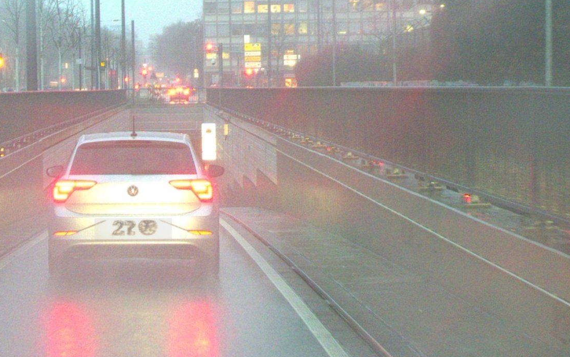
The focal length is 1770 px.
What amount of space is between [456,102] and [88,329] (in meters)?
3.98

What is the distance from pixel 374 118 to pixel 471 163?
7536 mm

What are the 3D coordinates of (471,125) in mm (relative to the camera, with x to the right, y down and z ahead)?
(1670, -467, 15915)

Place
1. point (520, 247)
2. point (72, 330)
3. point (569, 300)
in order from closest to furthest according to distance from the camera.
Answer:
1. point (569, 300)
2. point (520, 247)
3. point (72, 330)

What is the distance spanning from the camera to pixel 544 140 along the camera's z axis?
12.5 m

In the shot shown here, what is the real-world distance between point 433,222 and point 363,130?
8660 mm

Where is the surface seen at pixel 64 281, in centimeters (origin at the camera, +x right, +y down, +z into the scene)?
(-204, 95, 1635)

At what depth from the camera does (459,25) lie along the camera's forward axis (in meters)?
58.9

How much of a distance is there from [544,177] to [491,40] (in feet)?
127

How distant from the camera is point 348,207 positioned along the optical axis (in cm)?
2506

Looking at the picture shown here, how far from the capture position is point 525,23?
4638 cm

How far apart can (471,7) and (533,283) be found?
47880mm

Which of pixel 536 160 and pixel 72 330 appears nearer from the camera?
pixel 536 160

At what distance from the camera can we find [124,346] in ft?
53.8

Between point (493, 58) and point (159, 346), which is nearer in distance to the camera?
point (159, 346)

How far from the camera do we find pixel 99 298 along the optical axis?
16.4 meters

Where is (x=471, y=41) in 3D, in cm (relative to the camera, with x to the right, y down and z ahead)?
(587, -429, 5608)

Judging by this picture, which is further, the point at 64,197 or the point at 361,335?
the point at 64,197

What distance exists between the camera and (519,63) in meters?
48.1

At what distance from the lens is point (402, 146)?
20.5 metres

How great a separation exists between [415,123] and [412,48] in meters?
52.7

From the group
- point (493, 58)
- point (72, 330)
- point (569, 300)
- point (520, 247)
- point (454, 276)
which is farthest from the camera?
point (493, 58)

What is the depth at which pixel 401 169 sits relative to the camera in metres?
20.2
